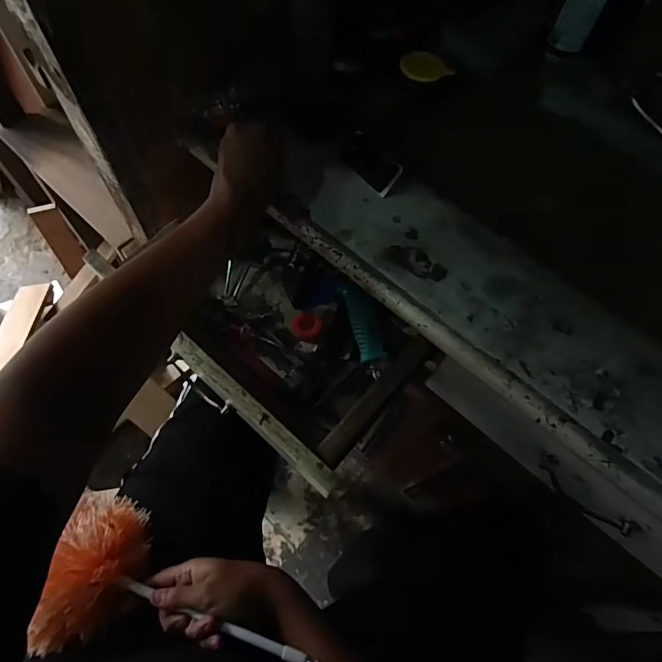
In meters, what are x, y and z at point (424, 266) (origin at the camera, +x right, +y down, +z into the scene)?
(0.100, -0.071, 0.493)

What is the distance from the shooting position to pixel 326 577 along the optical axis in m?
1.078

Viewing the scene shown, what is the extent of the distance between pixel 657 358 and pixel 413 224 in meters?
0.276

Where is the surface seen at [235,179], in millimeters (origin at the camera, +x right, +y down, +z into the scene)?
(-99, -156, 456)

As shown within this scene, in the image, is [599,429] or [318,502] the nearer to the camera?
[599,429]

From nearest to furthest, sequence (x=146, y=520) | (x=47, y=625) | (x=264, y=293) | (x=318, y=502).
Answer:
(x=47, y=625) → (x=146, y=520) → (x=264, y=293) → (x=318, y=502)

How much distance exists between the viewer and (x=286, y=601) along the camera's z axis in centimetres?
47.1

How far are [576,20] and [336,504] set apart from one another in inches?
41.70

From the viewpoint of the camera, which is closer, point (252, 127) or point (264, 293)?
point (252, 127)

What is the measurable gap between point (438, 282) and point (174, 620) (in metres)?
0.443

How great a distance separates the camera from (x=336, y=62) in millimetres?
567

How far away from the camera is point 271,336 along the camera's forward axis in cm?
58.4

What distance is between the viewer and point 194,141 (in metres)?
0.545

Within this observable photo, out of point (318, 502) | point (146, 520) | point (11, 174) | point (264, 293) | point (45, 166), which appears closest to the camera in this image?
point (146, 520)

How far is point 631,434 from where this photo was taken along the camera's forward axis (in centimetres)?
42.4

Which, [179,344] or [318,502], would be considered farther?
[318,502]

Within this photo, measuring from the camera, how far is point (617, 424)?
1.406ft

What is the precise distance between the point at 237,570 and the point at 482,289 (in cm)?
39.0

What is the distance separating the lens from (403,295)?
18.79 inches

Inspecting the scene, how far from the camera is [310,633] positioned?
45.9cm

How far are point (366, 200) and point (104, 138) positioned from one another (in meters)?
0.307

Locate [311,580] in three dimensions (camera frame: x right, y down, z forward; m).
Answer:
(-0.049, 0.587, 1.070)

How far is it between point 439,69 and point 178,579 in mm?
659
